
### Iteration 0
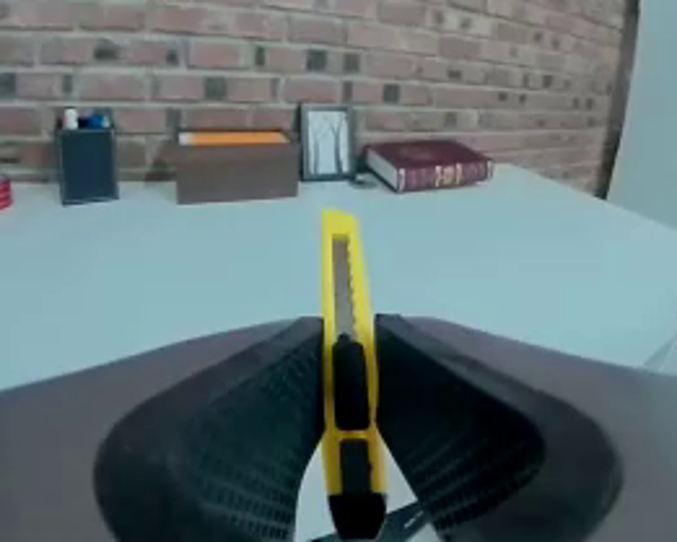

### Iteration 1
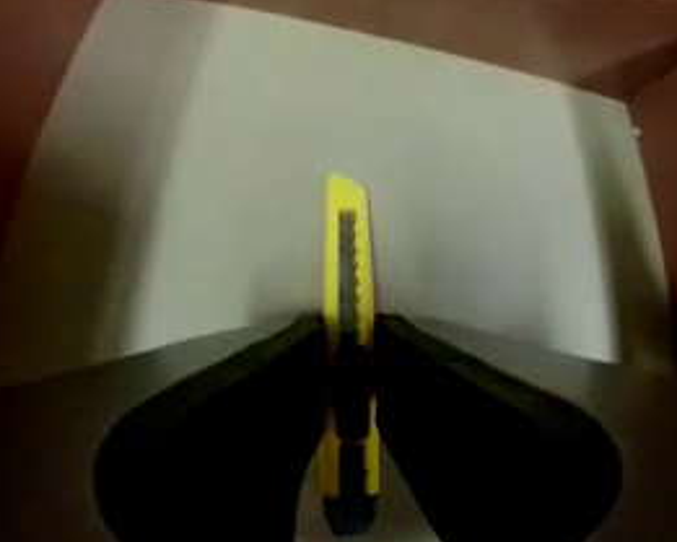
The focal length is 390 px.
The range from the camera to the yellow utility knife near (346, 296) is 0.131 m.
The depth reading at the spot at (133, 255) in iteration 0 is 0.458 m.
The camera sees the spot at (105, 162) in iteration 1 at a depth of 0.112 m.
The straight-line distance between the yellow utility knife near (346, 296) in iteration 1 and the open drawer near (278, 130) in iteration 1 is 0.059 m.
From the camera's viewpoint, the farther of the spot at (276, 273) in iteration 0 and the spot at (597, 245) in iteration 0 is the spot at (597, 245) in iteration 0.
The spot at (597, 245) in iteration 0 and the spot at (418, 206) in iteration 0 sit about 0.302 m from each other.
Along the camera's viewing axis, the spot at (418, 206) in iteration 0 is 0.671 m out.
